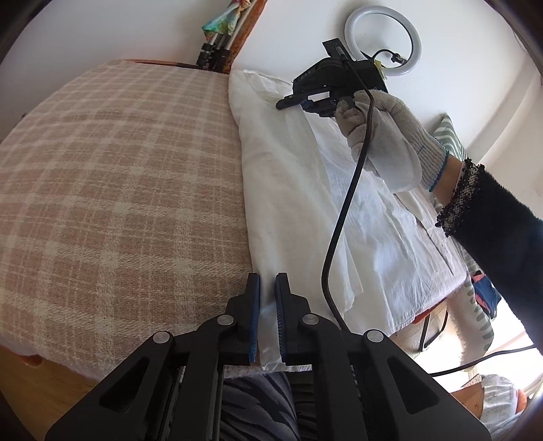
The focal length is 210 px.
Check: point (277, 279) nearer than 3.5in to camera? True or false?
False
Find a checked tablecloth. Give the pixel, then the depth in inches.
(119, 176), 5in
